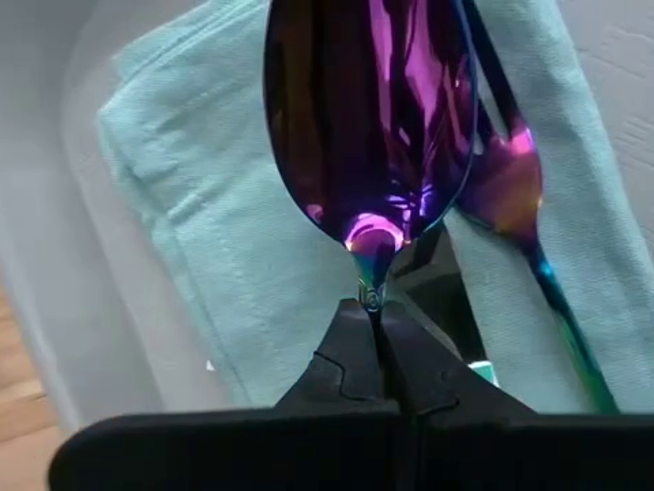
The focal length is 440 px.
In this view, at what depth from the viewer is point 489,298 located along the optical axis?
0.116 m

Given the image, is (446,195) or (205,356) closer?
(446,195)

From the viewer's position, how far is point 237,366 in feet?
0.436

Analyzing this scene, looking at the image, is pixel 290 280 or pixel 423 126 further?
pixel 290 280

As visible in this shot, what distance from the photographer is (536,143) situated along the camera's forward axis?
4.23 inches

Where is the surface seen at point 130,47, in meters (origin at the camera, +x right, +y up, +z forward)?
(-0.056, 0.056, 0.127)

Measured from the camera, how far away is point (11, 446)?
16.8cm

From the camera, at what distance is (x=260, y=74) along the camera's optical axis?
0.119 metres

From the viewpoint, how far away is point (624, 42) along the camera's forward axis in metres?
0.104

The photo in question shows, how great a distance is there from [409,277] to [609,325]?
53mm

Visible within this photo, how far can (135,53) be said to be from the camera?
12.7 centimetres

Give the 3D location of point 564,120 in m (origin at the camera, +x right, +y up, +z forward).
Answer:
(0.059, 0.031, 0.107)

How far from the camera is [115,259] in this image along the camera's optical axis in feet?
0.455

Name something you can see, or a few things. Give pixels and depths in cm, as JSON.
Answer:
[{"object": "spoon", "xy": [368, 123], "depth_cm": 9.3}]

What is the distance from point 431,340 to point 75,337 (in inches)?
4.22

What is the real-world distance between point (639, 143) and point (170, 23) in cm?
12.8

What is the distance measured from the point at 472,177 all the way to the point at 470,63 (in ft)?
0.097
